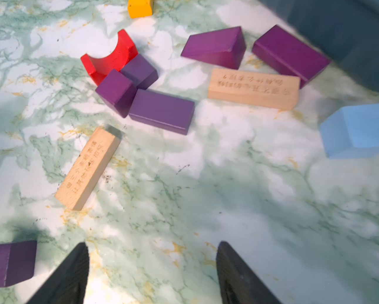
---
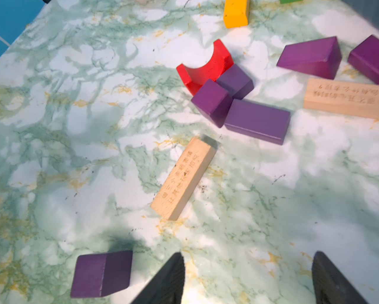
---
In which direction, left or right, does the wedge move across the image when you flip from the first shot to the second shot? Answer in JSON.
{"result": "right"}
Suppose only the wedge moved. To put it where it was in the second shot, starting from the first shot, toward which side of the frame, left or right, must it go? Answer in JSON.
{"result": "right"}
